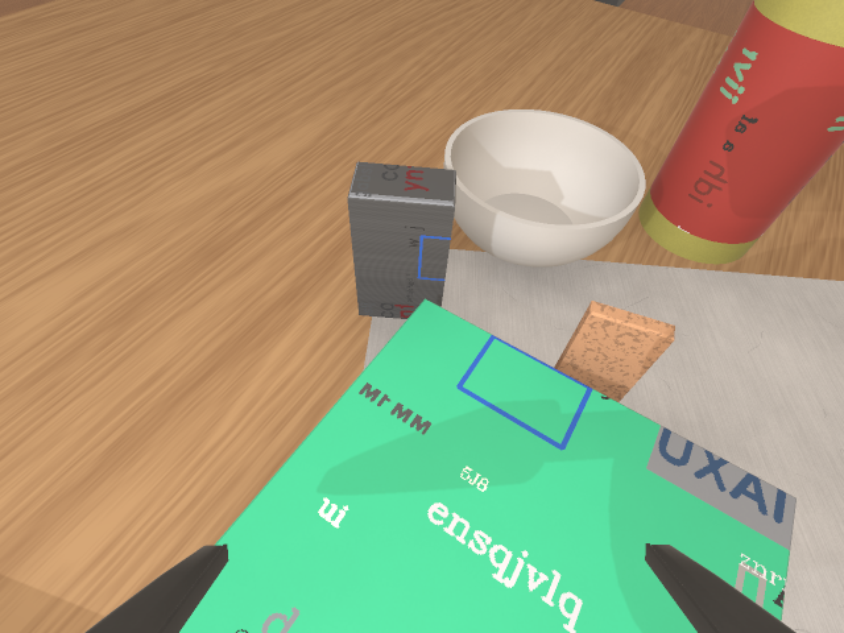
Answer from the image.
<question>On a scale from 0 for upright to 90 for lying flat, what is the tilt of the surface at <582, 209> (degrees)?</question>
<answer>Around 42 degrees</answer>
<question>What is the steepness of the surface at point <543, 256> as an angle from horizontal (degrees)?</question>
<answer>Around 73 degrees</answer>
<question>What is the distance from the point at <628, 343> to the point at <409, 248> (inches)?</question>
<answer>Around 3 inches</answer>
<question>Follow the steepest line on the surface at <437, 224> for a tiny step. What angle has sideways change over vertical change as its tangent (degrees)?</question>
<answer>Around 0 degrees</answer>
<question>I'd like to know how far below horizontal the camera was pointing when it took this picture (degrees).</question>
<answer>Around 53 degrees</answer>
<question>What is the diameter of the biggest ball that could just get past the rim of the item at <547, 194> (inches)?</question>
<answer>Around 3 inches</answer>
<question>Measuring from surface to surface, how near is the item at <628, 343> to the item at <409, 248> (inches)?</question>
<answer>Around 2 inches</answer>
